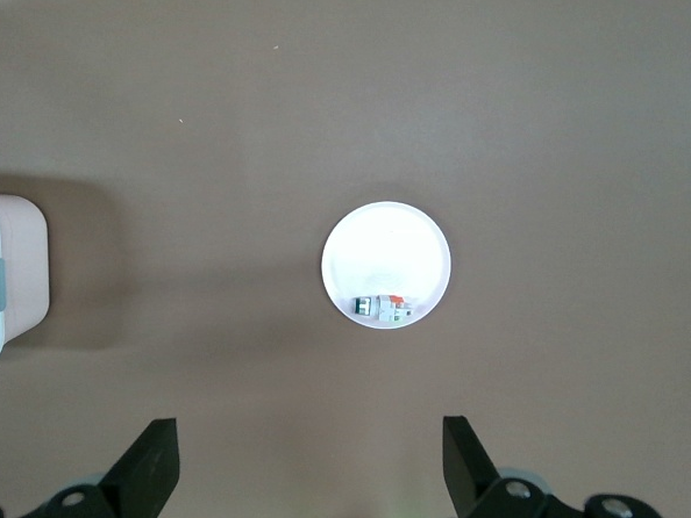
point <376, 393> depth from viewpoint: 0.69 meters
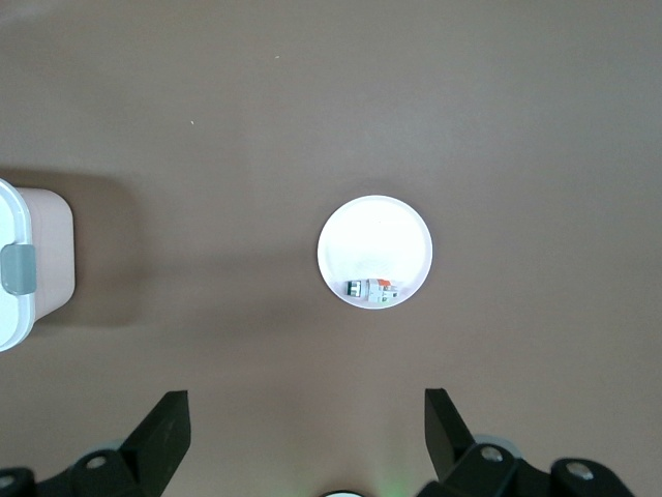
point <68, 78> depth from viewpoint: 0.62 meters
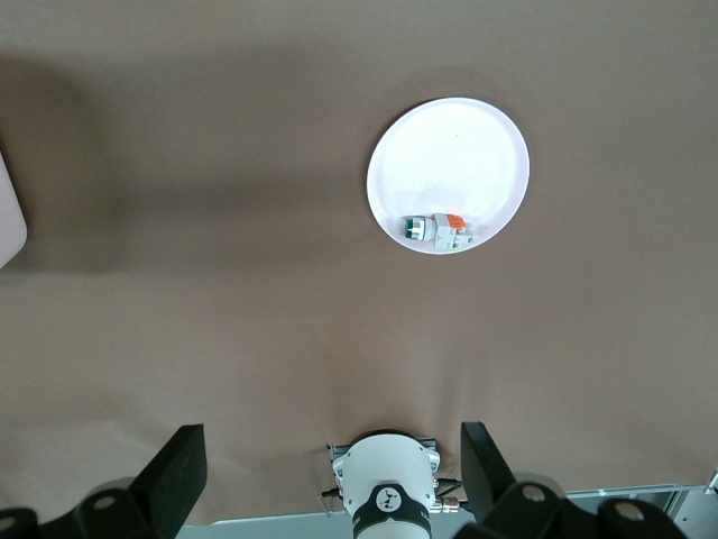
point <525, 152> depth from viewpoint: 0.48 meters
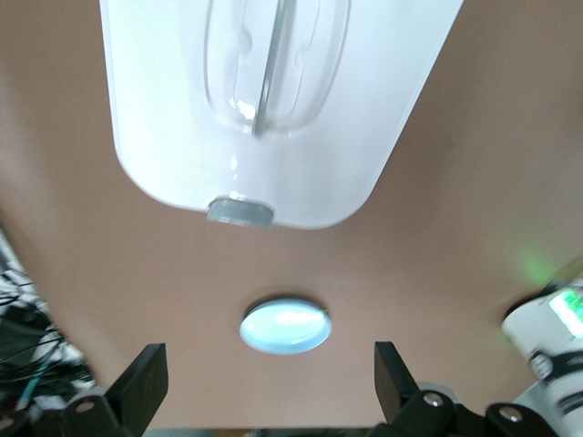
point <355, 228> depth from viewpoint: 0.57 meters
